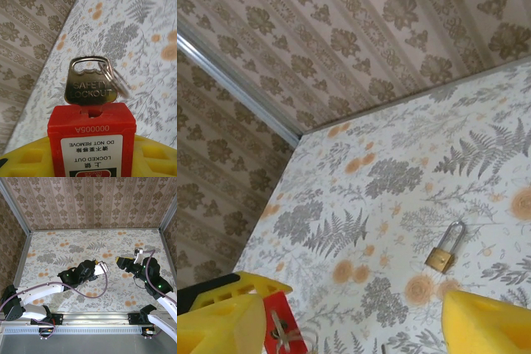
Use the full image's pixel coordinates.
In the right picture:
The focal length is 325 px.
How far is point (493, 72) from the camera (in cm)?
57.0
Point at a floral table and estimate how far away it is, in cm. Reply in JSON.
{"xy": [513, 151], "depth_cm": 44.4}
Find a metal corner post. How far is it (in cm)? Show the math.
Location: (206, 64)
Opposite edges: (199, 66), (213, 51)
Span in the image = sqrt((213 - 199)**2 + (66 - 51)**2) = 21 px
Physical span ~ 5.3 cm
Distance = focal length * physical span / span in the image = 325 * 5.3 / 21 = 82.0 cm
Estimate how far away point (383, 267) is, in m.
0.47
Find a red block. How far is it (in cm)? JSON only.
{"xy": [279, 329], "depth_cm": 18.0}
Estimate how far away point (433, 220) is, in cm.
46.4
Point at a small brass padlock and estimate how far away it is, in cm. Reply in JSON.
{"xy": [445, 252], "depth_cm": 41.0}
